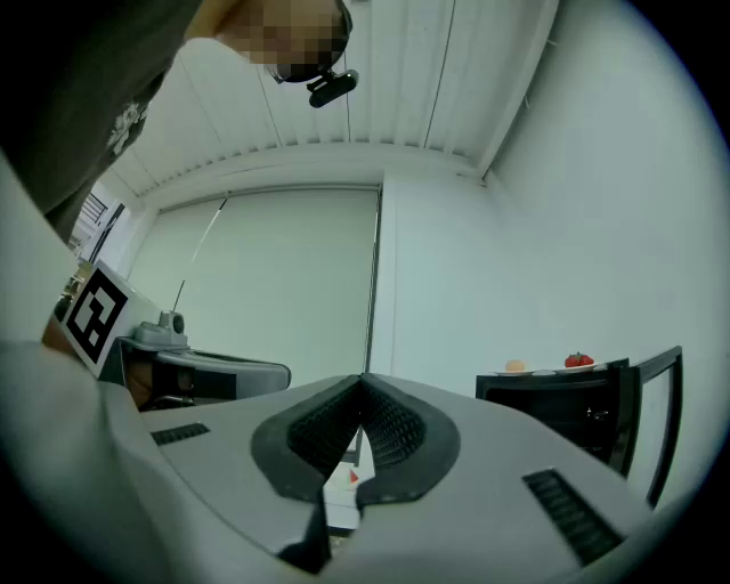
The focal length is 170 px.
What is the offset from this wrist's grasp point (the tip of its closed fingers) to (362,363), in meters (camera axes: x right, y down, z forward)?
(-0.005, 0.408, 0.931)

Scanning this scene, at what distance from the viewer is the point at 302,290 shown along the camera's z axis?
1.216 m

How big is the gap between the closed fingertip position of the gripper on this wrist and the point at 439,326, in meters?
0.887

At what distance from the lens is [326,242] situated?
1.367 metres

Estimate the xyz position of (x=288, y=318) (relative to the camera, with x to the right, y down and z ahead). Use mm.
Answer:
(-532, 200, 1140)

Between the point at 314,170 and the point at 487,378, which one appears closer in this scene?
the point at 487,378

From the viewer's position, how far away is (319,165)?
56.04 inches

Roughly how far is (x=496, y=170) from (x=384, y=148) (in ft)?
3.636

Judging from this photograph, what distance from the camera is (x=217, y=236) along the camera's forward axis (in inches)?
56.16

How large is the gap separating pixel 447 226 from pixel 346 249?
0.792 metres

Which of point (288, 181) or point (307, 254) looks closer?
point (307, 254)

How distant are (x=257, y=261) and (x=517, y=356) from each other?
1.977 meters

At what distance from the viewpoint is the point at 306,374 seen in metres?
1.010

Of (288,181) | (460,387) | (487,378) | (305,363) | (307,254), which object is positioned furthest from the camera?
(288,181)

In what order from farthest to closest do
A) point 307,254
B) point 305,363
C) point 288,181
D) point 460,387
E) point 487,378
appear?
point 288,181, point 307,254, point 305,363, point 460,387, point 487,378

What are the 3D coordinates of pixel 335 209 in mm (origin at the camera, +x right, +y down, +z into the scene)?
(-262, -753, 1505)

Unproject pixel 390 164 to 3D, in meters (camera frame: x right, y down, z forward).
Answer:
(0.258, -1.222, 1.453)

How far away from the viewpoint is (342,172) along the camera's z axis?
1.487m

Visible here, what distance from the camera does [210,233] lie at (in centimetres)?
145.1

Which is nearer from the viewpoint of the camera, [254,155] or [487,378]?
[487,378]

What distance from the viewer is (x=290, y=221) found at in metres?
1.456

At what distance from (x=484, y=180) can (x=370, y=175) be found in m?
1.182

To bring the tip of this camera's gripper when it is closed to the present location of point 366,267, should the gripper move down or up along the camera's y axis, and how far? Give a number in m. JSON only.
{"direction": "up", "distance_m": 0.224}

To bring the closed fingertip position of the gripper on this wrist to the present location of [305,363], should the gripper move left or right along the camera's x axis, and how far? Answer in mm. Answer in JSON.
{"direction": "left", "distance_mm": 374}

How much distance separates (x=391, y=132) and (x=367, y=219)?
3.139ft

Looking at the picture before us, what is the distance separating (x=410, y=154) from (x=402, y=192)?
0.530 meters

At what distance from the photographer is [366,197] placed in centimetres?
156.2
